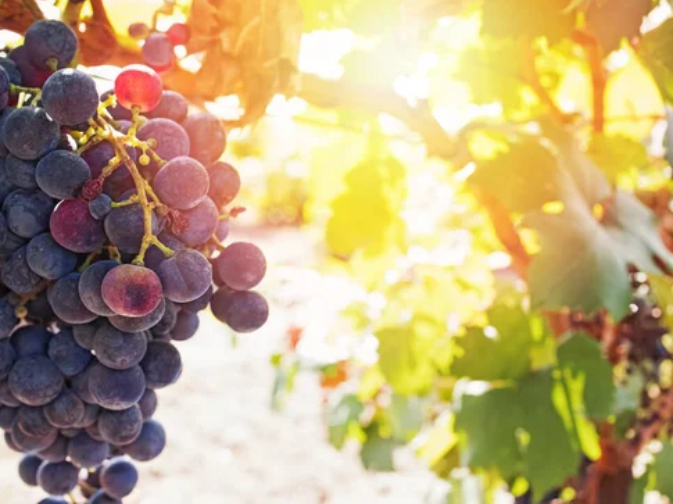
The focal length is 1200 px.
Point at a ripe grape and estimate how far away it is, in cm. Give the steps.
Pixel: (132, 290)
Endpoints: (101, 285), (163, 296)
Apparent span = sqrt((163 - 101)**2 + (296 - 285)**2) = 63 px
Real span ~ 1.4 cm
Distance from the camera = focal length * real span / apparent span = 1200 * 1.4 / 63 = 26.7 cm
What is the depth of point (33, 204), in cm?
28.3
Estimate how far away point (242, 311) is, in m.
0.310
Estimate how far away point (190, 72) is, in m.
0.365
